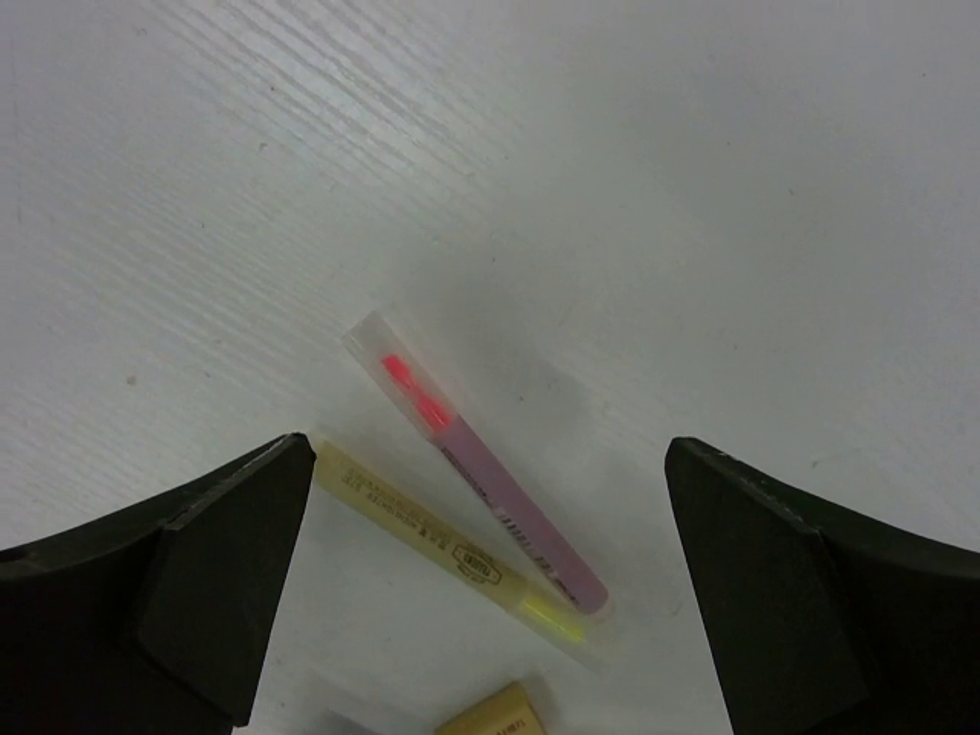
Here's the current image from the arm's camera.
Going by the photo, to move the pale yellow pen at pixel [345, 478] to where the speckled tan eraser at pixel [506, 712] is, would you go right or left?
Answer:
Right.
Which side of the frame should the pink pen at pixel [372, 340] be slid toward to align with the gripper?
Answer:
Right.
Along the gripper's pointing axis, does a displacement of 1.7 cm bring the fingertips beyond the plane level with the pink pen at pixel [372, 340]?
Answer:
Nope.
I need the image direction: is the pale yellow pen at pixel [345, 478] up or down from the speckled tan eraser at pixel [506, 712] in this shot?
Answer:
Up.
